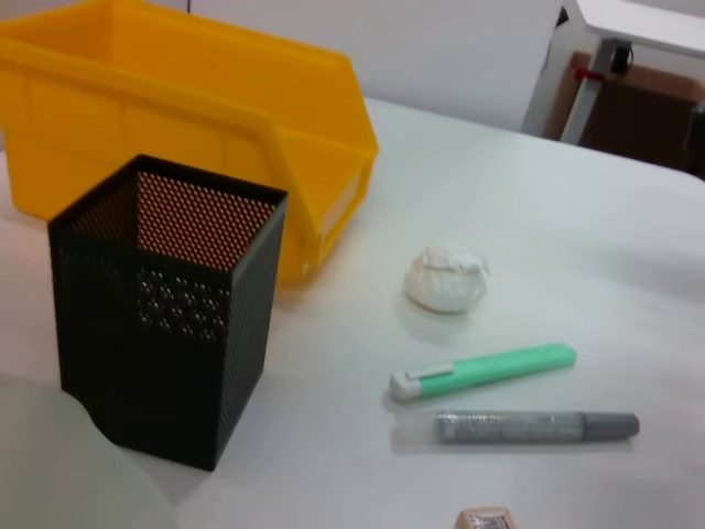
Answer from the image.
What's the distance from my viewpoint to the pen holder seen at [166, 320]? (Unit: centimeters) No need to be exact. Reply in plain English. Around 25cm.
Given 97cm, is point [26, 170] nearer the camera than that? (yes/no) Yes
Tell me the distance from the viewpoint to point [134, 420]. (Unit: centimeters) No need to be exact. Reply in plain English. That's 29cm.
Work out how far point [425, 184] is from the camera's viewpoint. (Unit: centimeters) No need to be exact. Reply in plain English. 57cm or so.
what's the real distance point [425, 184] to the pen holder seen at [166, 320]
(Unit: centimeters) No need to be exact. Reply in plain English. Around 36cm.
Find the distance between point [229, 416] and the camera. (Unit: centimeters) No need to be exact. Reply in plain English. It's about 29cm away.
